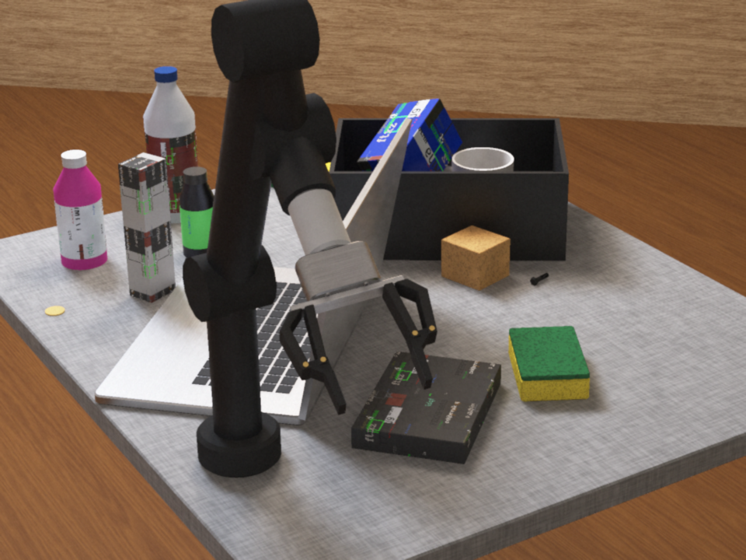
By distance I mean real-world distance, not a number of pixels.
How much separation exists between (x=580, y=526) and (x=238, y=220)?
1527mm

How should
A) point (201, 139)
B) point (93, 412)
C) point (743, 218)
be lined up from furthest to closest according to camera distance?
point (201, 139) > point (743, 218) > point (93, 412)

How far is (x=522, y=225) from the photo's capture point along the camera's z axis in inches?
80.18

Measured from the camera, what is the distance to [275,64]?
1339 mm

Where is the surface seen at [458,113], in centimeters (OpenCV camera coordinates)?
(25.3, -48.9, 474.2)

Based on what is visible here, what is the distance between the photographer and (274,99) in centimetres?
137.2

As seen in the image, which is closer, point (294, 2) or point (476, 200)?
point (294, 2)

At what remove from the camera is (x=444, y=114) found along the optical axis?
2.106 metres

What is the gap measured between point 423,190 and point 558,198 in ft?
0.554

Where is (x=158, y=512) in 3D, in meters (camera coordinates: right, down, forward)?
(-0.386, 0.418, 2.890)

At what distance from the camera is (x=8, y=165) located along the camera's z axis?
4429 mm

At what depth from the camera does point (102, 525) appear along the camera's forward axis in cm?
285.7

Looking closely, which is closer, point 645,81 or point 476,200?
point 476,200

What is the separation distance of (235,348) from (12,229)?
8.527 ft

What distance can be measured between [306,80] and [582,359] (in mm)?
3176

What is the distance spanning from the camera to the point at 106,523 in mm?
2864

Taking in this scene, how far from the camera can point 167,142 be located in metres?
2.131
